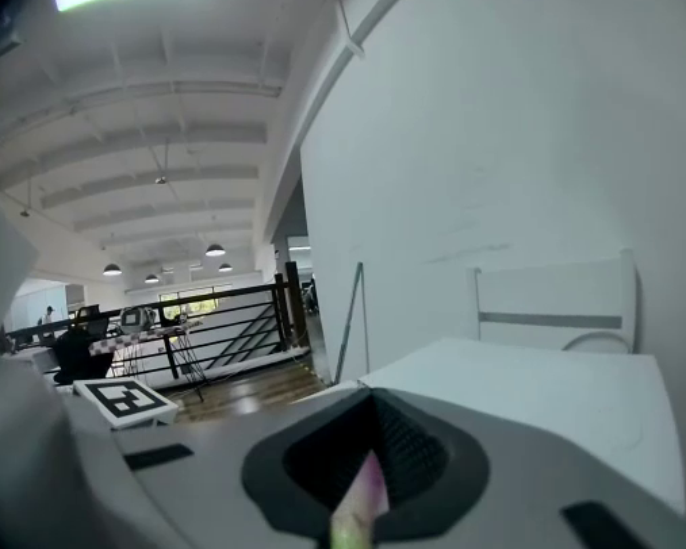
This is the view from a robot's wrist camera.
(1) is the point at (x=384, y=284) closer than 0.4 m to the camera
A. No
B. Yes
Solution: A.
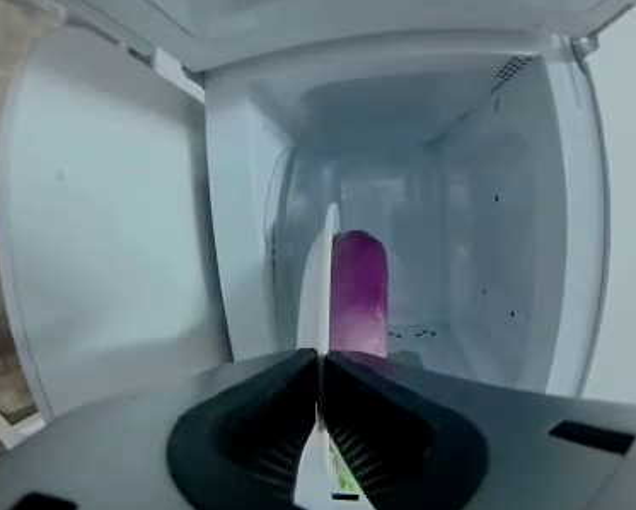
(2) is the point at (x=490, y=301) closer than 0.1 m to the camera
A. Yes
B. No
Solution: B.
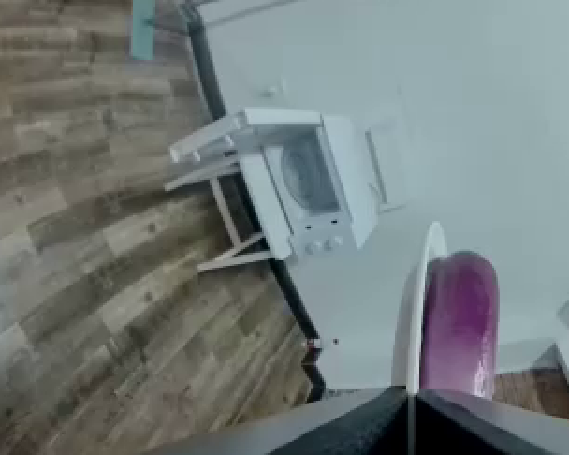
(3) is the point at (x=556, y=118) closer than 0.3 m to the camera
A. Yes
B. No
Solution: B.
